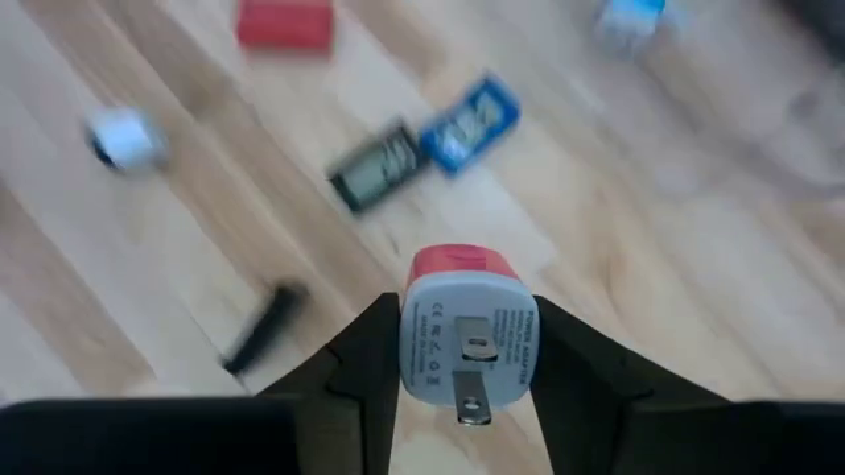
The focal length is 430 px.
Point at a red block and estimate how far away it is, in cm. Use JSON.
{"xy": [280, 24], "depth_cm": 28.6}
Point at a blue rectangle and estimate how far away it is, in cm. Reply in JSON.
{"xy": [465, 131], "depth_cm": 28.4}
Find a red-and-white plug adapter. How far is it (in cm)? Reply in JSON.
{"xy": [470, 317], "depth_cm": 8.8}
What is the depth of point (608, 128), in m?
0.293
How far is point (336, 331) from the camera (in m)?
0.292
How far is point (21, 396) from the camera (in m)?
0.295
